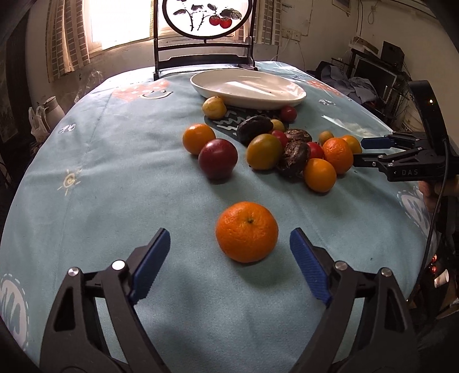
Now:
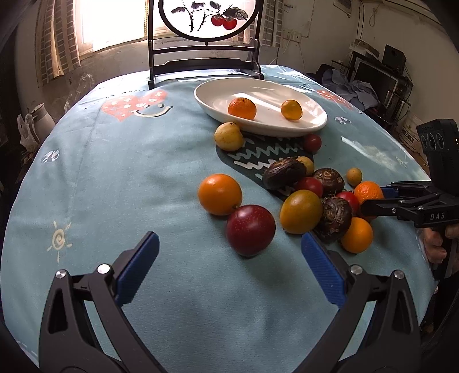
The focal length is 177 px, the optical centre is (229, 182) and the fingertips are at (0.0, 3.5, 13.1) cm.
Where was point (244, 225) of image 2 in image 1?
[211, 151]
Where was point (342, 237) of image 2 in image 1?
[303, 173]
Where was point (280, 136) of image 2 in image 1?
[259, 109]
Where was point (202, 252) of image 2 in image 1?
[179, 178]
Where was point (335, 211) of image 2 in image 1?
[293, 148]
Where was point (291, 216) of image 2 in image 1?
[254, 153]
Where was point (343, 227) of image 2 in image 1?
[300, 160]
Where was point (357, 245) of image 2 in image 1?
[321, 184]
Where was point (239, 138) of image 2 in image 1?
[222, 107]
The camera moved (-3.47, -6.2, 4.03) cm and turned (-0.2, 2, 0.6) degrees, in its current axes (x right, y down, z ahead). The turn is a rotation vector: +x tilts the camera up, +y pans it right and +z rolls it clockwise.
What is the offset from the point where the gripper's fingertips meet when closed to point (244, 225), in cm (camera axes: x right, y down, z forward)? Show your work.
Match in image 1: (211, 151)
Lens distortion: small
Without the rotation = (211, 151) rotated by (0.2, -2, -0.6) degrees = (204, 150)
Shift in y = 150 - 225 = -75 px
Pixels from centre = 150 - 182 = -32 px
Depth = (focal length * move down - pixels from centre * move ahead) / shift = (177 * (-6.2) - (-32) * 4.03) / (-75) = (-1097.4 - (-128.96)) / (-75) = -968.44 / (-75) = 12.9 cm
Right of the camera = (x - centre x) * depth / focal length = (244 - 229) * 12.9 / 177 = 1.1 cm
Down from the camera = (y - centre y) * depth / focal length = (225 - 182) * 12.9 / 177 = 3.1 cm
Offset = (right, down, depth) - fingertips = (1.1, 3.1, 12.9) - (0.0, 3.5, 13.1) = (1.1, -0.4, -0.2) cm
Would the fingertips close on that exact spot? yes
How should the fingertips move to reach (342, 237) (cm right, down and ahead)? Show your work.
Match in image 1: (303, 173)
Lens distortion: too large to triangulate
Depth ~ 13.6 cm
Right of the camera ~ 10.7 cm
Down from the camera ~ 5.3 cm
Offset = (right, down, depth) - fingertips = (10.7, 5.3, 13.6) - (0.0, 3.5, 13.1) = (10.7, 1.8, 0.5) cm
Would the fingertips close on that exact spot? no
